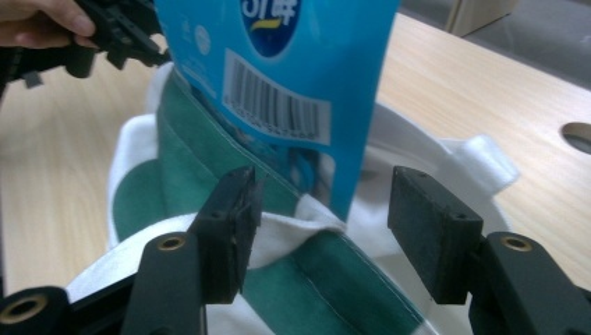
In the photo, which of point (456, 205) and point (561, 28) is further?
point (561, 28)

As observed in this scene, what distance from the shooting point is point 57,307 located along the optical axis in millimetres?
54

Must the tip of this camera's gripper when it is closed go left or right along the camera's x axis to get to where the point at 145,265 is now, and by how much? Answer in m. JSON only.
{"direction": "left", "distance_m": 0.039}

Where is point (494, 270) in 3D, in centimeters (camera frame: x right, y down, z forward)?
(4.1, 2.1, 6.2)

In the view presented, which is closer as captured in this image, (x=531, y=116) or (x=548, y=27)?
(x=531, y=116)

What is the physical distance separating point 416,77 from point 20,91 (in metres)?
0.53

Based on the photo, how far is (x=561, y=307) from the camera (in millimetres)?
50

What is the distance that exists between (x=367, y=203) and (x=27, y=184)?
1.103 feet

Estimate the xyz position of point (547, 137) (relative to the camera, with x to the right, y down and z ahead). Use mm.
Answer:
(265, -31, 316)

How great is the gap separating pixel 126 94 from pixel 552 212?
48.2 centimetres

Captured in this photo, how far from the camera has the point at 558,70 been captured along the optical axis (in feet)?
5.10

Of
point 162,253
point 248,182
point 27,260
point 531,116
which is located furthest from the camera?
point 531,116

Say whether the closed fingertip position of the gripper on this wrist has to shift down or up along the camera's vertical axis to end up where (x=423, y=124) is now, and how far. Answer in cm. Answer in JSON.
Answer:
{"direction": "up", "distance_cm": 5.3}

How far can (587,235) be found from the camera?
0.25 meters

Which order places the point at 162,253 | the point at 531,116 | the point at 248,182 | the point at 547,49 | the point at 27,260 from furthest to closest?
the point at 547,49
the point at 531,116
the point at 27,260
the point at 248,182
the point at 162,253

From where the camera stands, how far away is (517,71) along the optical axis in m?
0.39

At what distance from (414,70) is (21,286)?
0.47 m

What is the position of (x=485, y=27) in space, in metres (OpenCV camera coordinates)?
(1.173, -0.860, 1.849)

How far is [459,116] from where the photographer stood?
0.34 m

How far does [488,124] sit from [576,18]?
7.572 feet

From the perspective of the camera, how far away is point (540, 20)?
1869 mm

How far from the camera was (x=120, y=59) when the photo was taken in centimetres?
25.7

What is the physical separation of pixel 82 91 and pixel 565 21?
253.4cm

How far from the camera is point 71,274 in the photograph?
243 millimetres

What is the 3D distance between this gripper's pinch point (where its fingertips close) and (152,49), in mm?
223

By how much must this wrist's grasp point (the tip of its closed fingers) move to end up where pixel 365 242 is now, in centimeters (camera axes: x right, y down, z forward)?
(4.5, 5.1, 11.9)
